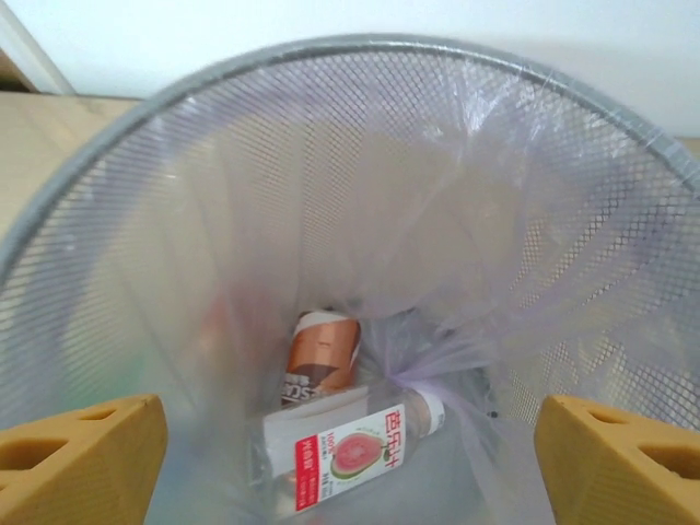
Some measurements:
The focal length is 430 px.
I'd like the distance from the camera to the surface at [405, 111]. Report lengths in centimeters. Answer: 21.5
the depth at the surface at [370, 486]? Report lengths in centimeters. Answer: 30.8
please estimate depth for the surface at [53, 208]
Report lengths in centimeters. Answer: 16.0
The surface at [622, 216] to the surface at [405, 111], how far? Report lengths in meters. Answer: 0.109
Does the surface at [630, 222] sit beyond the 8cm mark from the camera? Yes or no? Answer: Yes.
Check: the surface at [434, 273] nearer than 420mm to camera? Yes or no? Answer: Yes.
